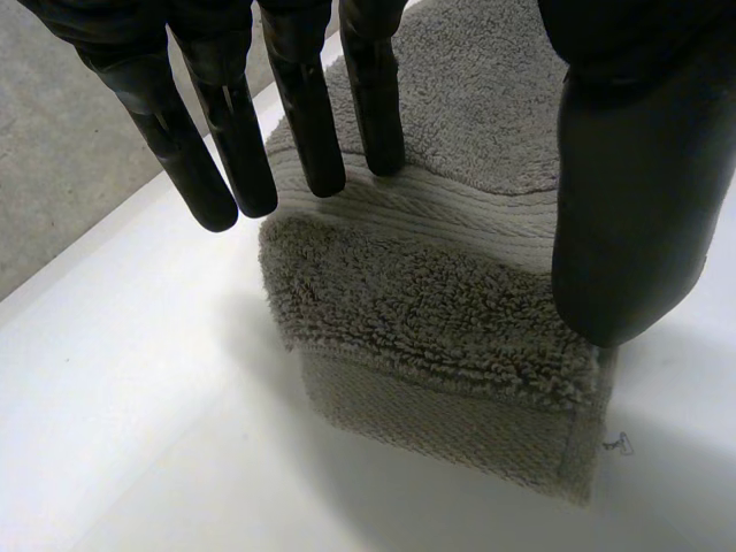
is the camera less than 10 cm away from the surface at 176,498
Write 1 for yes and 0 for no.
0

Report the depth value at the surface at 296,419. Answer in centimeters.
15.1 cm

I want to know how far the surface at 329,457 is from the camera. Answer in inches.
5.4 in

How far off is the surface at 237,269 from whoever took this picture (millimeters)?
244 mm

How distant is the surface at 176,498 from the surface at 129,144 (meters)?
0.584 m

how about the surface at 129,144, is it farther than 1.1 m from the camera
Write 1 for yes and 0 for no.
0

